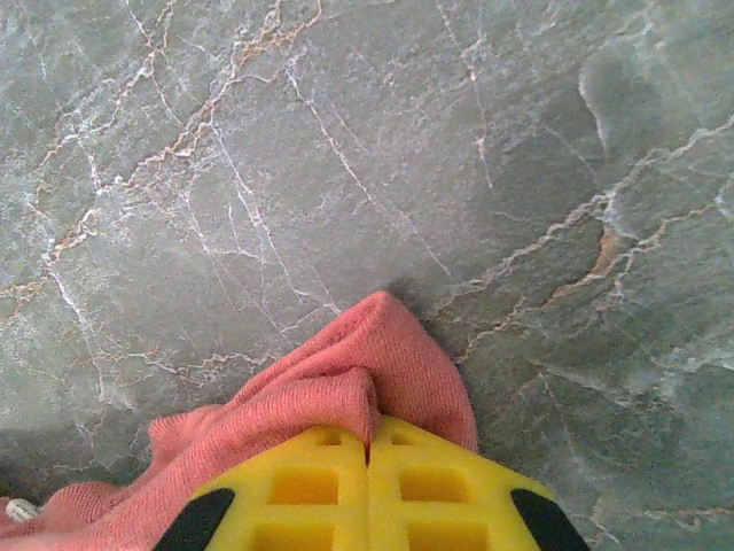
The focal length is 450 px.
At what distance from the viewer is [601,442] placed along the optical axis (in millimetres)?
82

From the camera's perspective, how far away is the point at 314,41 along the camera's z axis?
3.28 inches

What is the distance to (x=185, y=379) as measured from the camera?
0.380ft

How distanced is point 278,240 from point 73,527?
10.8 cm

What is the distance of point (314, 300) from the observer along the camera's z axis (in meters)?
0.10

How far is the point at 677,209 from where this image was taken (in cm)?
6.9

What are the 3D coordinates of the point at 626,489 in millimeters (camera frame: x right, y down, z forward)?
(47, 40, 82)

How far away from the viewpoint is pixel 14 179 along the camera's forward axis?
0.399 ft

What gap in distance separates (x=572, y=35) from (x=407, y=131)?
0.03 metres

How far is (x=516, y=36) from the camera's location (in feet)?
0.23

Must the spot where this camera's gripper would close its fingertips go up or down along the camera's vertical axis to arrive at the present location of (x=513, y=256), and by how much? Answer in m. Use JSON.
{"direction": "up", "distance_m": 0.038}

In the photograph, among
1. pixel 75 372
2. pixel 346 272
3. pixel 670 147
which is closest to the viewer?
pixel 670 147

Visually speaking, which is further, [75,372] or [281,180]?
[75,372]

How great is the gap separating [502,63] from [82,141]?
100 mm

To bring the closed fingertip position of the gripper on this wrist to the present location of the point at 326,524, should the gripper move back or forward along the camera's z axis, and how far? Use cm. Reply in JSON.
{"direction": "back", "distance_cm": 3.6}

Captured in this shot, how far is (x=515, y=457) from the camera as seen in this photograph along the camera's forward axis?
88 mm

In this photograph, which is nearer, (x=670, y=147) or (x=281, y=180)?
(x=670, y=147)

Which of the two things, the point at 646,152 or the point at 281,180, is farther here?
the point at 281,180

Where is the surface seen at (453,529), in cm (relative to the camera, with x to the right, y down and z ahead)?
(1.1, 3.3, 5.8)

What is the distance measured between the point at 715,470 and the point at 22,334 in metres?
0.18

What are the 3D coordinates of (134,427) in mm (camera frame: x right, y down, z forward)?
(-68, 45, 128)

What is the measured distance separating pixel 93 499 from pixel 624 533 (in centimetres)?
13.9

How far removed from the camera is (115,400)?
0.13m

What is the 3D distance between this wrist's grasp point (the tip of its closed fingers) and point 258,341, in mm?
35

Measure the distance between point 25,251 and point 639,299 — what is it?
6.04 inches

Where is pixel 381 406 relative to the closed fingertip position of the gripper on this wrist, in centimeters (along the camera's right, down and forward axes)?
(0.1, -0.9, -0.6)

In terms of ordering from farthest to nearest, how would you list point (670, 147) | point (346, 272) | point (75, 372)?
point (75, 372) > point (346, 272) > point (670, 147)
